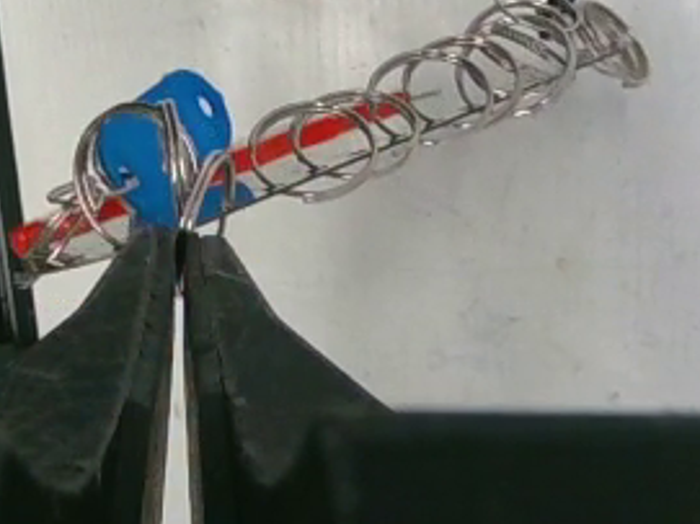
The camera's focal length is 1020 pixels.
What is the distance between the camera and point (42, 403)?
=> ~8.3 cm
From this vantage point, how far off is point (293, 58)?
=> ~32.4 cm
does point (636, 342) sit further than 20 cm away from the lens
=> yep
Length of the straight line joining point (399, 45) and point (636, 342)?
=> ~11.4 cm
Point (427, 378) and point (639, 40): which is further from the camera?
=> point (427, 378)
camera to point (399, 45) distance pls
=> ~31.4 cm
i need the depth for point (391, 200)
=> ~33.1 cm
